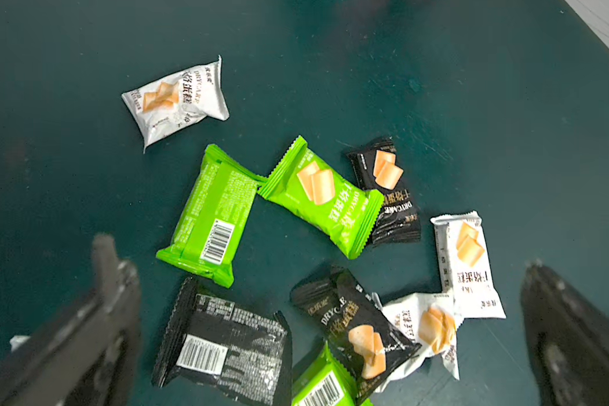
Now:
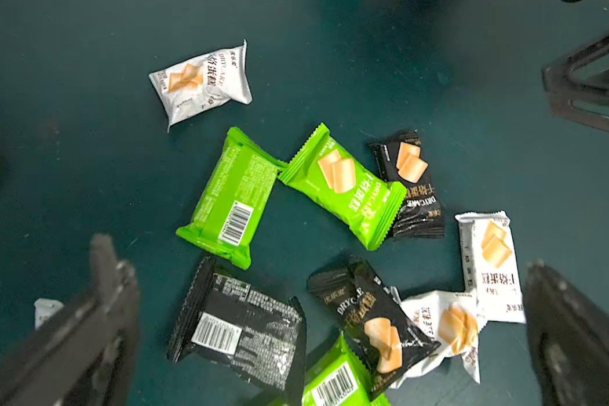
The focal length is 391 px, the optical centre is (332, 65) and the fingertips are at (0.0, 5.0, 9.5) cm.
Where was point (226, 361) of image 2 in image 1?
[213, 382]
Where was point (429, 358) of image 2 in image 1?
[411, 360]
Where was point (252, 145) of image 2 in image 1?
[231, 162]
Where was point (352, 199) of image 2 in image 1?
[332, 210]
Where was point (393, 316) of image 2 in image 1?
[375, 323]
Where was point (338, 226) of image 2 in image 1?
[319, 237]
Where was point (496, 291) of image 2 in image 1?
[471, 289]
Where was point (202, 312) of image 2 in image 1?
[186, 334]
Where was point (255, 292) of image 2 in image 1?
[239, 309]
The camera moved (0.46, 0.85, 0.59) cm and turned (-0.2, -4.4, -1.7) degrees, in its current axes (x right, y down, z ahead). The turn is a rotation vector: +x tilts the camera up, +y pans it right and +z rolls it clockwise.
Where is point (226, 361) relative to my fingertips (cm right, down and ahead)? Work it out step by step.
Match in image 1: (213, 382)
Lens distortion: small
Without the rotation = (213, 382) rotated by (0.2, 4.4, 1.7) degrees = (236, 370)
Parallax in x = 236 - 226 = 10 px
Pixels from centre = 236 - 332 = -96 px
Depth = (focal length * move right - pixels from centre * move ahead) / parallax = (391 * 0.46 - (-96) * 0.59) / 10 = (179.86 - (-56.64)) / 10 = 236.5 / 10 = 23.6 cm
Right of the camera ≈ -6.4 cm
Down from the camera ≈ 16.8 cm
Offset = (right, down, depth) - fingertips = (-6.4, 16.8, 23.6) - (0.0, 5.0, 9.5) = (-6.4, 11.8, 14.1) cm
Between the fingers? no
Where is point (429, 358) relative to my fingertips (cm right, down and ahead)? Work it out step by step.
Match in image 1: (411, 360)
Lens distortion: small
Without the rotation = (411, 360) rotated by (0.2, 4.4, 1.7) degrees = (434, 366)
Parallax in y = 366 - 358 = 8 px, too small to triangulate
Depth by eye ≈ 25.9 cm
Right of the camera ≈ 6.4 cm
Down from the camera ≈ 18.3 cm
Offset = (right, down, depth) - fingertips = (6.4, 18.3, 25.9) - (0.0, 5.0, 9.5) = (6.4, 13.3, 16.4) cm
Between the fingers? no
